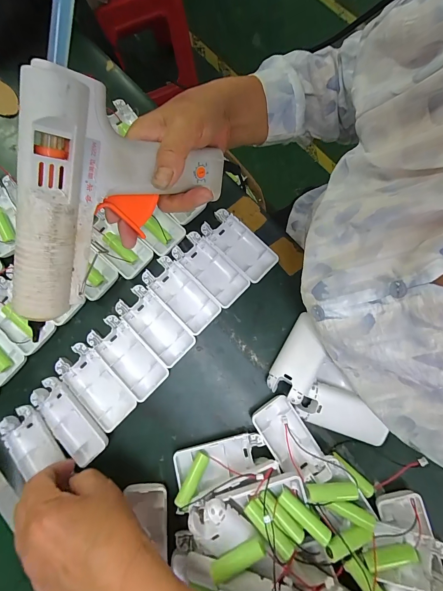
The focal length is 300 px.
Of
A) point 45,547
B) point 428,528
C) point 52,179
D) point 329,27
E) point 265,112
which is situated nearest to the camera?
point 52,179

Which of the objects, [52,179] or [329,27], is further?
[329,27]

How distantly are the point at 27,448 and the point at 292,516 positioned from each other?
27.3 cm

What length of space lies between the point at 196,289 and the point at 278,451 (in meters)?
0.197

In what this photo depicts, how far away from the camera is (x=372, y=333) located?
238mm

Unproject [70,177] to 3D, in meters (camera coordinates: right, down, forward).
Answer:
(-0.103, -0.081, 0.190)

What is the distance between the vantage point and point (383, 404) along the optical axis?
0.887 ft

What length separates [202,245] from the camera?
359 mm

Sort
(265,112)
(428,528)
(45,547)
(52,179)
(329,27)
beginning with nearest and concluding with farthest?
1. (52,179)
2. (45,547)
3. (265,112)
4. (428,528)
5. (329,27)

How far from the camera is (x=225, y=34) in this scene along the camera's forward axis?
1219 millimetres

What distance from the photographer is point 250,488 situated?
303mm

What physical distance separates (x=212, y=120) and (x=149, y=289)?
0.191 meters

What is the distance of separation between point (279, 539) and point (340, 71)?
0.453 metres

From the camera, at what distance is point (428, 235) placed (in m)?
0.211

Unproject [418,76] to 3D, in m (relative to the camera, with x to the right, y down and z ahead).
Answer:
(0.136, -0.152, 0.197)

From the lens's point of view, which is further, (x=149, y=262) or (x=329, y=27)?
(x=329, y=27)

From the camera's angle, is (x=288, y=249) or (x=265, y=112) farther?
(x=288, y=249)

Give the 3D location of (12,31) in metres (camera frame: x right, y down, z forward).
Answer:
(-0.257, -0.325, 0.323)

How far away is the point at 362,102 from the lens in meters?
0.234

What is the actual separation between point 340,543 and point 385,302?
0.732 feet

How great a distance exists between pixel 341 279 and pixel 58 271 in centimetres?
22.3

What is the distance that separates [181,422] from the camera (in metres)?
0.342

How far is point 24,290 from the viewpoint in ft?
0.669
